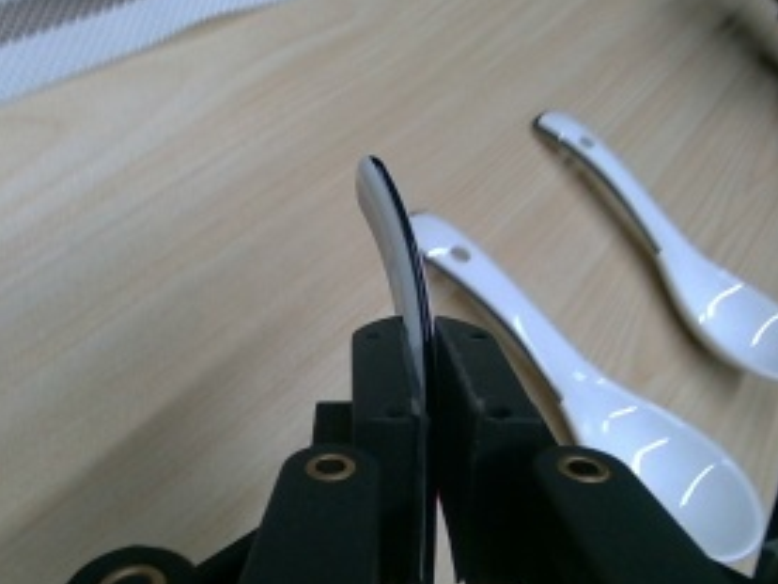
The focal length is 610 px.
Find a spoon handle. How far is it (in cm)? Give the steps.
Location: (452, 252)
Edges: (418, 217), (577, 381)
Span in the image = √((577 - 418)² + (381 - 217)²) = 228 px
True span ≈ 6.7 cm
Distance from the camera = focal length × true span / span in the image = 610 × 6.7 / 228 = 17.9 cm
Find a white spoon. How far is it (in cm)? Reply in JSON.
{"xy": [686, 469], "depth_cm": 17.7}
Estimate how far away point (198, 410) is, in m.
0.14
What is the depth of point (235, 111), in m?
0.18
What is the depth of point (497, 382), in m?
0.08
